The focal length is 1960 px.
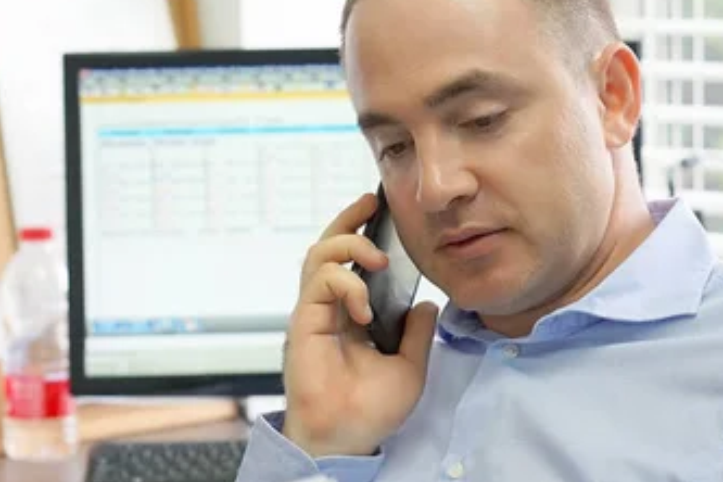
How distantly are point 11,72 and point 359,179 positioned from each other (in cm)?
49

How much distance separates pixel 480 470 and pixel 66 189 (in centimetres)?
89

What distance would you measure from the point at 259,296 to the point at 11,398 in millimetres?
340

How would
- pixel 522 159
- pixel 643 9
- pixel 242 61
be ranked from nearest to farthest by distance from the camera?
pixel 522 159 < pixel 242 61 < pixel 643 9

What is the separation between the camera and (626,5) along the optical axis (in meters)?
2.77

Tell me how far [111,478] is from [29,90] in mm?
588

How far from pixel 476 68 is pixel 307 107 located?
2.71 feet

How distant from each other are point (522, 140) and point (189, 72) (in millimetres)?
863

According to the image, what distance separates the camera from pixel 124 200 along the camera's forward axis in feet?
7.64

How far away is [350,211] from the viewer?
1860mm

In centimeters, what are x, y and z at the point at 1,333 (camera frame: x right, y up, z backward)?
(-46, -12, -247)

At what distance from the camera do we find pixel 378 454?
67.3 inches

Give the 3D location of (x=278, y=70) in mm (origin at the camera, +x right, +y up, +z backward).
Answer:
(-98, 202, -2328)

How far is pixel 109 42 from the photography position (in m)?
2.61

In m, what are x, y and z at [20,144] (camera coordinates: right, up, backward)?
(-0.44, 0.12, -2.50)

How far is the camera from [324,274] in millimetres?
1781

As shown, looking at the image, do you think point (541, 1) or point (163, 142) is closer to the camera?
point (541, 1)

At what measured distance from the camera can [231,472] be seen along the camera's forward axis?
7.24ft

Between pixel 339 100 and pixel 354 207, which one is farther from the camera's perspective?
pixel 339 100

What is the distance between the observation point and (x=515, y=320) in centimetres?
167

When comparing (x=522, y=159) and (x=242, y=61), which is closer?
(x=522, y=159)

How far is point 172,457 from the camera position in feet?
7.43

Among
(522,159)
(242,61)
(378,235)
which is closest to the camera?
(522,159)
